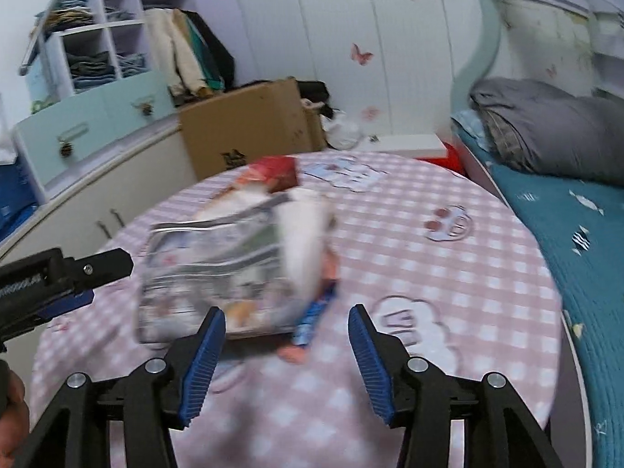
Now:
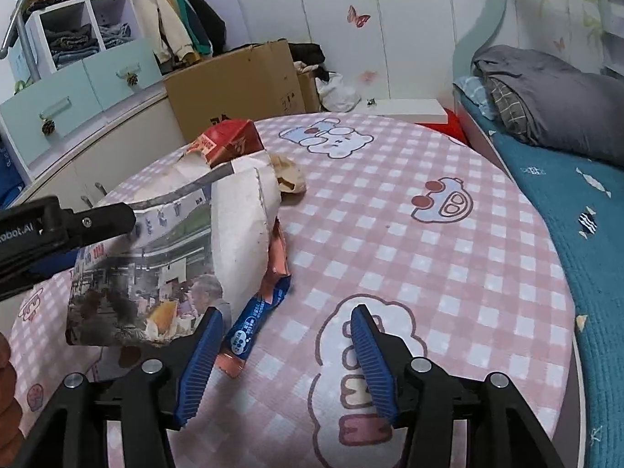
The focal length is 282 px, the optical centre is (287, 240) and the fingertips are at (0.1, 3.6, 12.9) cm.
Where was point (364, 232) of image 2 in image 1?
[389, 250]
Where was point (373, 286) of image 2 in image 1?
[402, 289]
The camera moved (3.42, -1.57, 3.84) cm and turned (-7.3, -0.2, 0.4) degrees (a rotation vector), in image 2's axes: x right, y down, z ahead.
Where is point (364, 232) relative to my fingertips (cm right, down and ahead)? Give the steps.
Same point in image 1: (389, 250)
Lens distortion: too large to triangulate
Depth: about 18.9 cm
Right of the camera = (x - centre x) * depth / focal length = (364 - 287) * 18.9 / 282 = 5.2 cm
Down from the camera = (y - centre y) * depth / focal length = (232 - 240) * 18.9 / 282 = -0.5 cm
From the fingertips = (right, down, depth) - fingertips = (5.2, -0.5, 18.9) - (0.1, 3.6, 12.9) = (5.1, -4.1, 6.0) cm
Between the fingers? no
